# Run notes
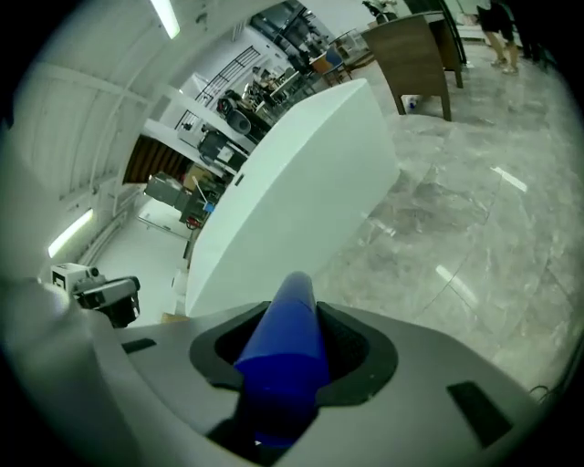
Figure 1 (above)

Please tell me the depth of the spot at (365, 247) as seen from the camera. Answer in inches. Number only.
27.3
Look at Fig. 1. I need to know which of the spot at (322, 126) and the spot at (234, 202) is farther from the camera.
spot at (234, 202)
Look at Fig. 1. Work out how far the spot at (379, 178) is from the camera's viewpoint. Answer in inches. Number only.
24.4
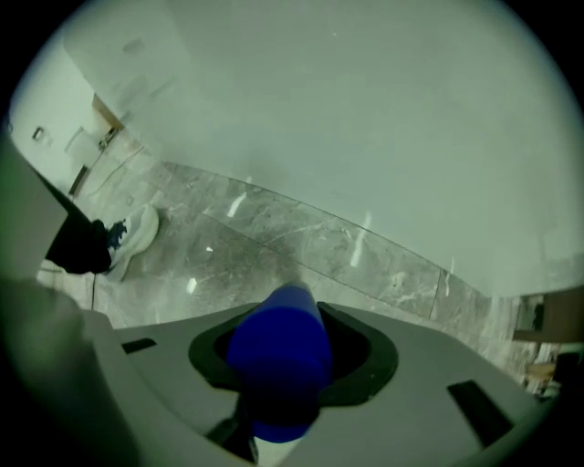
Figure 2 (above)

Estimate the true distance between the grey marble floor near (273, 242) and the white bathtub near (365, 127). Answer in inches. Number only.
8.8
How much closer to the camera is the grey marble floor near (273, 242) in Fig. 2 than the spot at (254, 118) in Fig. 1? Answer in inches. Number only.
65.8
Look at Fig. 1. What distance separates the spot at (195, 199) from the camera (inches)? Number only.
92.4
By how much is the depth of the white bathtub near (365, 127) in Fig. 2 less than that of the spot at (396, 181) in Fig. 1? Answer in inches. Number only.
23.5
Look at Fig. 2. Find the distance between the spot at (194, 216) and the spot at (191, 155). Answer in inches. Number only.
6.1
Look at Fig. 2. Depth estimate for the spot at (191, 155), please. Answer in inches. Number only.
10.4
